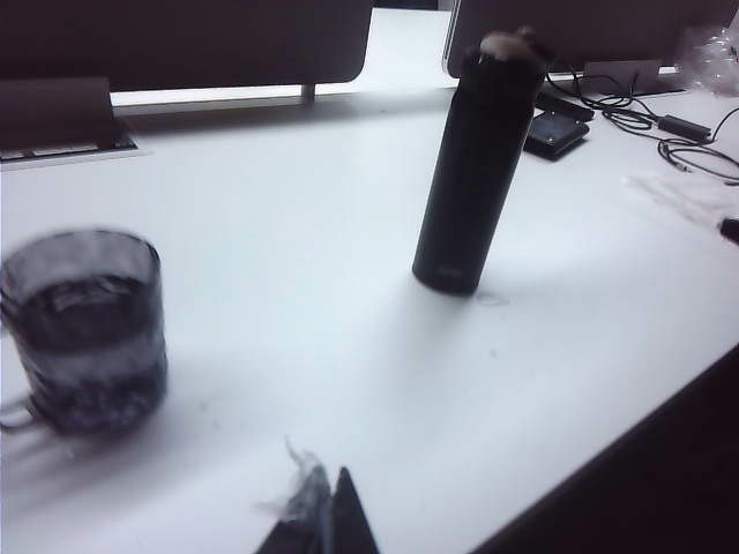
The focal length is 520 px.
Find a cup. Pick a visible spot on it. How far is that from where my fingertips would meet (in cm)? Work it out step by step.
Where the fingertips would meet: at (328, 488), depth ≈ 9.5 cm
Cup: at (81, 291), depth ≈ 31.5 cm
Forward = object depth - fingertip depth = 31.5 - 9.5 = 22.0 cm
Right of the fingertips ≈ -16.9 cm
Down from the fingertips ≈ -3.0 cm
Total distance = √(forward² + right² + down²) = √(22.0² + (-16.9)² + (-3.0)²) = 27.9 cm
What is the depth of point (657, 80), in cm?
135.7
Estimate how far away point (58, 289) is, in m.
0.307
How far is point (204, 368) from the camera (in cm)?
35.8
